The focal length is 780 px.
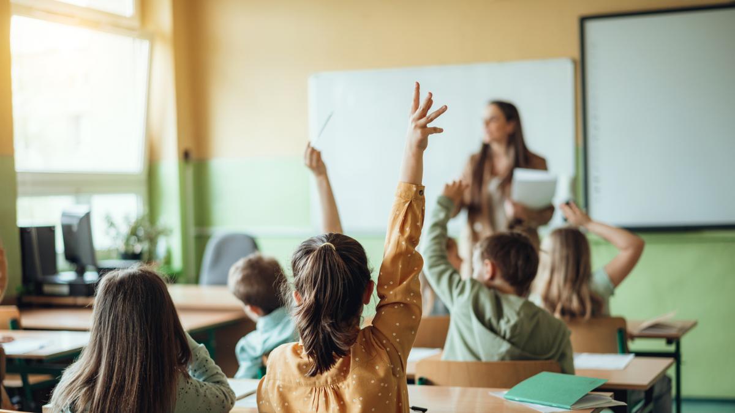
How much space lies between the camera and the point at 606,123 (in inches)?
187

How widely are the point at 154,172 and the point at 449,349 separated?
12.9ft

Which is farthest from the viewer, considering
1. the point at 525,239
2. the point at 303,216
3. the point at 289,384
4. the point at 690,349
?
the point at 303,216

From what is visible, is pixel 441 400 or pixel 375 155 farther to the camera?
pixel 375 155

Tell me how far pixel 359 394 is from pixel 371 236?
12.5ft

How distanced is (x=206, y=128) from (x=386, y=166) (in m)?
1.47

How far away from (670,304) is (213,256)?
2865mm

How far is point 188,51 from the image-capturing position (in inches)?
230

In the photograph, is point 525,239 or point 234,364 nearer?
point 525,239

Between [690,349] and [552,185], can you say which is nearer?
[552,185]

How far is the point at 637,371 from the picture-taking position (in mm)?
2477

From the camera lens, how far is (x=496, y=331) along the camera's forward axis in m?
2.28

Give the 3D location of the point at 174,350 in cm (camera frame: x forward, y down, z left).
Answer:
(174, 32, 43)

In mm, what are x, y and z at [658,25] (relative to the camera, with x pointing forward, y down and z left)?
(4621, -1076, -1724)

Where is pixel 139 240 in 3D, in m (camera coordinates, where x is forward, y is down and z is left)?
(5.32, 0.23, 1.56)

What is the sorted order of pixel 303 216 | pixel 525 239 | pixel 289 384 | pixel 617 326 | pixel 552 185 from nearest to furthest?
pixel 289 384
pixel 525 239
pixel 617 326
pixel 552 185
pixel 303 216

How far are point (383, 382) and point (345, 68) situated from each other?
160 inches

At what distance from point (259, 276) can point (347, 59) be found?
115 inches

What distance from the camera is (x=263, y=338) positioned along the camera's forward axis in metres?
2.76

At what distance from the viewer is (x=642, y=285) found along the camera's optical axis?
475 cm

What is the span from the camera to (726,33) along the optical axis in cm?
449

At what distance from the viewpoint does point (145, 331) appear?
1.71 meters

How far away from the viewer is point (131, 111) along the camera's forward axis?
5734 millimetres
